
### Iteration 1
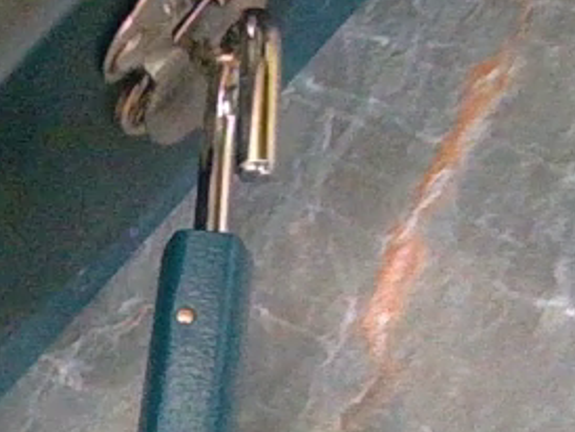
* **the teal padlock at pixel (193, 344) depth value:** 0.086 m

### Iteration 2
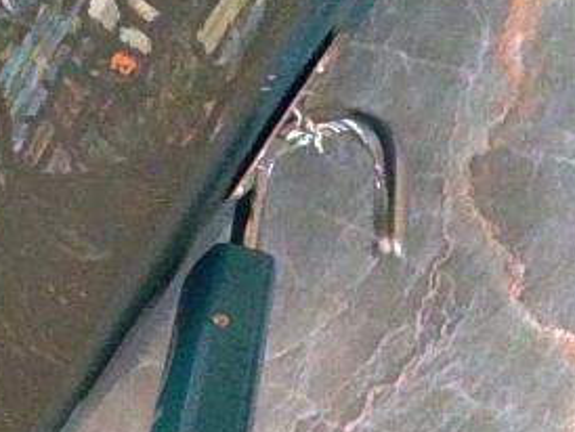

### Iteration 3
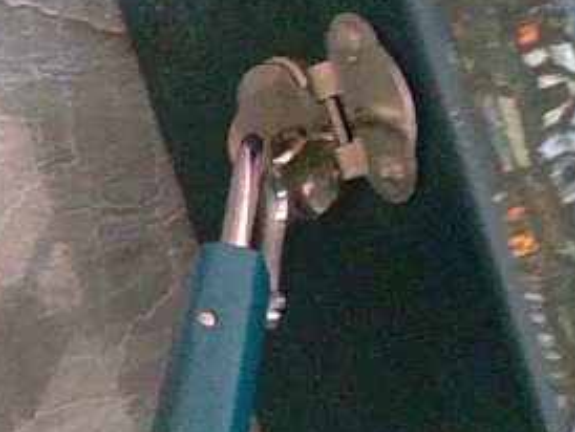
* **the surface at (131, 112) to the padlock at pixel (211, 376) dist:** 0.081 m

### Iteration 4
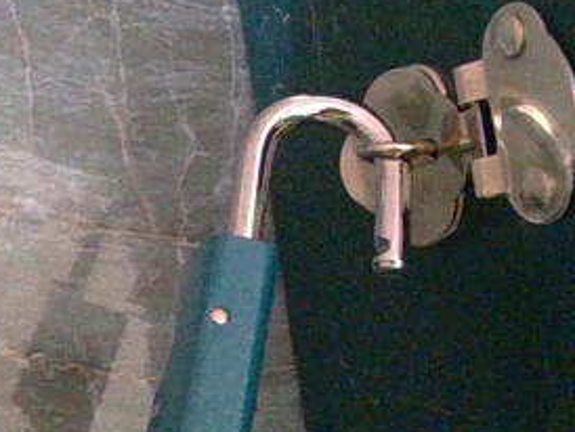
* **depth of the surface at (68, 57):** 0.134 m
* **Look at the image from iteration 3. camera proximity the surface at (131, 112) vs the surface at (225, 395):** the surface at (225, 395)
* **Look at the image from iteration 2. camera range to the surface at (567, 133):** 0.150 m
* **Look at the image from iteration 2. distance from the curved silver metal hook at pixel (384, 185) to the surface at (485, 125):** 0.020 m
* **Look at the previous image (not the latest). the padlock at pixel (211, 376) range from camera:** 0.084 m
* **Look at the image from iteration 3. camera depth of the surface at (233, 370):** 0.084 m
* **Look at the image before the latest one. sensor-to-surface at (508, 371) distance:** 0.095 m
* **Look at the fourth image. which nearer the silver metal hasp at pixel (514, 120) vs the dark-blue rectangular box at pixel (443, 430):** the silver metal hasp
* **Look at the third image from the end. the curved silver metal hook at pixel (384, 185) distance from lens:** 0.157 m
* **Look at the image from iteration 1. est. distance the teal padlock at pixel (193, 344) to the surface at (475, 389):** 0.062 m
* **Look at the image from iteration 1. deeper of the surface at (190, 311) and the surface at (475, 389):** the surface at (475, 389)
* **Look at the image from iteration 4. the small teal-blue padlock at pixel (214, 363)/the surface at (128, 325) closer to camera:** the small teal-blue padlock at pixel (214, 363)
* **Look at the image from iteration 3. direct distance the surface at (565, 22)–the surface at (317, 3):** 0.029 m
